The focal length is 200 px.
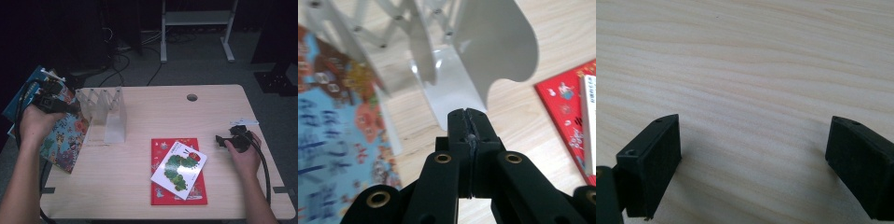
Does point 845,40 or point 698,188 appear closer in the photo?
point 698,188

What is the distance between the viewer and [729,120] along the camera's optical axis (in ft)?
0.372

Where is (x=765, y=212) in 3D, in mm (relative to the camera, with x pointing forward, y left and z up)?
(91, -9, -45)

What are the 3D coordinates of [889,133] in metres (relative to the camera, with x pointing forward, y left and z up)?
(0.116, -0.080, -0.012)

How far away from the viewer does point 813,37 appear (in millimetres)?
151

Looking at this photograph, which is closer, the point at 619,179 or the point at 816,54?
the point at 619,179

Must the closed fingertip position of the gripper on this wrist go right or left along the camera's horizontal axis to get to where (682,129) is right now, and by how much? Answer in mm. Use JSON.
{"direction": "left", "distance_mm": 37}

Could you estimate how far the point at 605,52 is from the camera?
133 mm

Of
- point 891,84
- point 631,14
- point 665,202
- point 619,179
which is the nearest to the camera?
point 619,179

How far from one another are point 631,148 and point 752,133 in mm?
63

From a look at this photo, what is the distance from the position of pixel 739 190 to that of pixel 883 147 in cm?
6.0

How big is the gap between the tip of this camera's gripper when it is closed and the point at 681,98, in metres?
0.044

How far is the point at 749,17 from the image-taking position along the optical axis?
0.159m

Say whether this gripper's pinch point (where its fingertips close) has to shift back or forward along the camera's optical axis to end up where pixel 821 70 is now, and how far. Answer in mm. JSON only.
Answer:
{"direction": "forward", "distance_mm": 23}

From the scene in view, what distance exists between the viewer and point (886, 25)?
16.2 centimetres

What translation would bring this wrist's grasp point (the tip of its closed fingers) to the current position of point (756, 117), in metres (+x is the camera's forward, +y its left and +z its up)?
(0.002, -0.004, 0.005)

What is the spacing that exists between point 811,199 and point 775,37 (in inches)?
4.28

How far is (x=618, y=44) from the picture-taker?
137mm

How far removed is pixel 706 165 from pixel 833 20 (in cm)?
14.7

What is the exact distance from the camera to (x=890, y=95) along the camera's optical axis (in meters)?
0.129

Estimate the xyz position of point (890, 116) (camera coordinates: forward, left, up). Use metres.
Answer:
(0.121, -0.084, -0.002)

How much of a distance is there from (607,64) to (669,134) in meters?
0.090

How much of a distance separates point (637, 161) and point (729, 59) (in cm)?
9.6

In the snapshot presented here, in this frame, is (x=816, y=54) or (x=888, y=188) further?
(x=816, y=54)

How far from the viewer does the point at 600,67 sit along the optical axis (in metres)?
0.126

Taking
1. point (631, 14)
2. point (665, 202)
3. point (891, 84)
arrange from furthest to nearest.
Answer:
point (631, 14)
point (891, 84)
point (665, 202)

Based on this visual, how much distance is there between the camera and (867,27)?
0.159 meters
